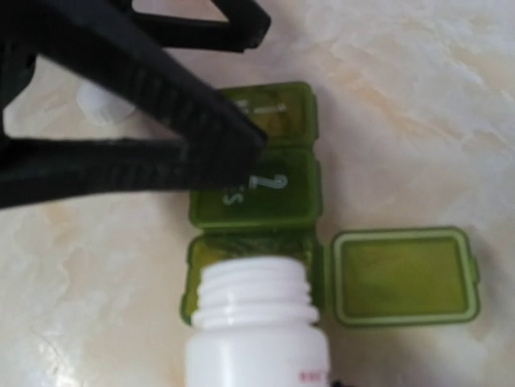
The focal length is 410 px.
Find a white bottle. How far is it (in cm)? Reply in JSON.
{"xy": [256, 340], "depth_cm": 7.8}
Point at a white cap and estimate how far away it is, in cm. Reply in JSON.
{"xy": [105, 108], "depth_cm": 19.6}
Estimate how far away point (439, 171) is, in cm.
14.6
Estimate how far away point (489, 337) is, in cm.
11.4
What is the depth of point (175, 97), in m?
0.08
